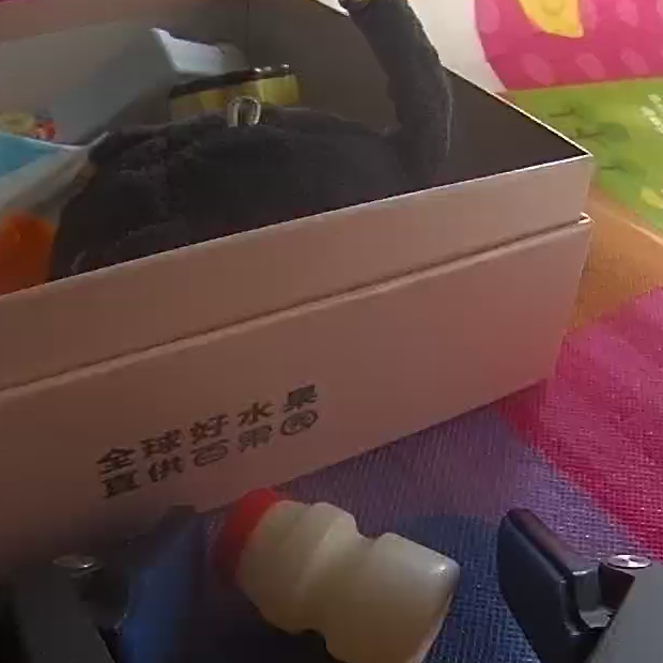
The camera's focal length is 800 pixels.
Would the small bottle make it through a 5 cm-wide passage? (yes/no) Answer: Yes.
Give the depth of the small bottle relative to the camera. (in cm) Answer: The camera is 13.5 cm from the small bottle.
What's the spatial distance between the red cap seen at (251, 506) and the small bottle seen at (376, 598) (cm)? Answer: It's about 3.2 cm.
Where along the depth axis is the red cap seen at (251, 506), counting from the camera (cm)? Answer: Its depth is about 15.3 cm.
